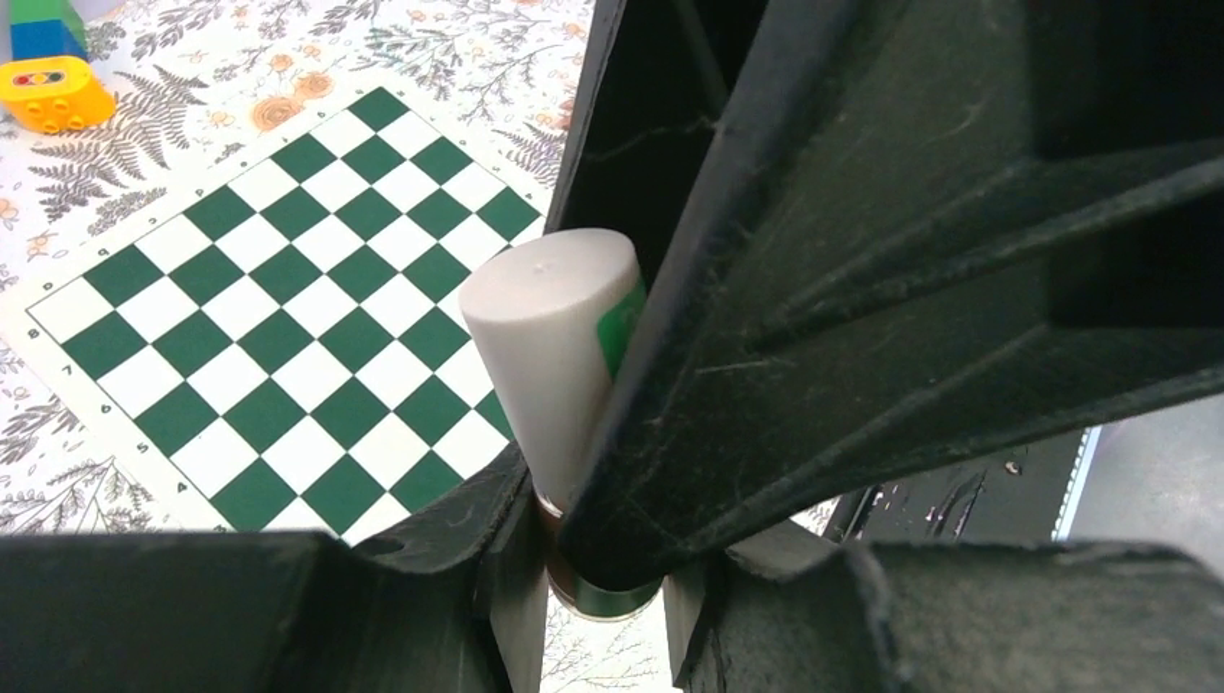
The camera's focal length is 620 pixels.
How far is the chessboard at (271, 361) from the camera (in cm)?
41.5
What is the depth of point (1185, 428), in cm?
48.3
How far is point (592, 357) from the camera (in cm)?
7.4
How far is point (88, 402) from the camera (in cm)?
38.2
